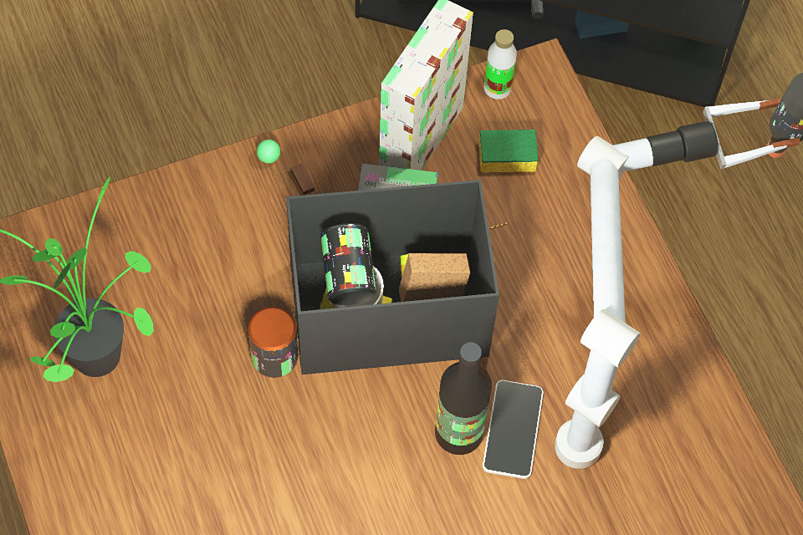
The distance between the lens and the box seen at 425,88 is 272 cm.
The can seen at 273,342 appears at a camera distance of 268 cm.
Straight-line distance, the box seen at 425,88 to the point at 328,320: 40 cm.
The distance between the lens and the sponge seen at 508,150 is 293 cm.
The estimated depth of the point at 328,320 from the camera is 261 cm.
